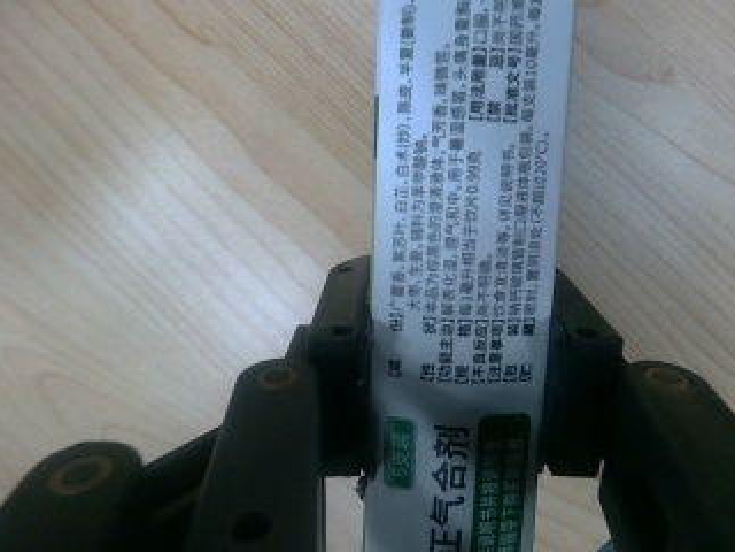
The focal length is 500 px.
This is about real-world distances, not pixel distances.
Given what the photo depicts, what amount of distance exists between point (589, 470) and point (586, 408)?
0.011 meters

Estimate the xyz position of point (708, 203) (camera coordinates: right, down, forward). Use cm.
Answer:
(11.6, -2.5, 16.3)

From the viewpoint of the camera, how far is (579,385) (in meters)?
0.077

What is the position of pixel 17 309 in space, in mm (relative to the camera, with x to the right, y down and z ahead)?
(-124, 12, 183)

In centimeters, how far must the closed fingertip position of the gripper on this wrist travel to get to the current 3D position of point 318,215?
7.2

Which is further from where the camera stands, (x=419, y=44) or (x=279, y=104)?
(x=279, y=104)

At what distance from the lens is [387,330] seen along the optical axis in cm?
8.1

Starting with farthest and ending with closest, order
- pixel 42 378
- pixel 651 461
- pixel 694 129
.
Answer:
pixel 42 378 > pixel 694 129 > pixel 651 461

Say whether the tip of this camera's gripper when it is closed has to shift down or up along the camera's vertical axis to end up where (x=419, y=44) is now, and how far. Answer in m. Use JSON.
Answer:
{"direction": "up", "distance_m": 0.041}

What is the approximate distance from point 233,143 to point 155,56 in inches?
1.46

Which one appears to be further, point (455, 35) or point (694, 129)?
point (694, 129)

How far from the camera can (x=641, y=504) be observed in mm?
64

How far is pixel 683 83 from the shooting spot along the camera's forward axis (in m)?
0.157

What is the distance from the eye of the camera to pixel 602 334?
0.077 meters

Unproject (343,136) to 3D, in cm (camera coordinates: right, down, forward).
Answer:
(-0.8, -4.6, 16.7)

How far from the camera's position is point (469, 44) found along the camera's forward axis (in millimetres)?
73

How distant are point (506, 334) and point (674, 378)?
0.082ft

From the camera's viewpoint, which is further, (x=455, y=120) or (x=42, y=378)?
(x=42, y=378)

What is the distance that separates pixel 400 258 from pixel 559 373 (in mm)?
32

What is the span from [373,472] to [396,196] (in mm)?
46

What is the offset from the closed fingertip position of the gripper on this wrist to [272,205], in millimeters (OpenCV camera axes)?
(-47, -30, 60)

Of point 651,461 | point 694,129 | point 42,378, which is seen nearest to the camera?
point 651,461

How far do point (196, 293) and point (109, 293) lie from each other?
0.102 feet

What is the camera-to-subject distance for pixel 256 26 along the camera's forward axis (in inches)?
6.40

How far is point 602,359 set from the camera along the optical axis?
0.247ft

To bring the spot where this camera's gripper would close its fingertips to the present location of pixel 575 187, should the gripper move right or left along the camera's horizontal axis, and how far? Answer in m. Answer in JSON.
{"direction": "right", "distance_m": 0.056}

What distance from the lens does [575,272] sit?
0.556 feet
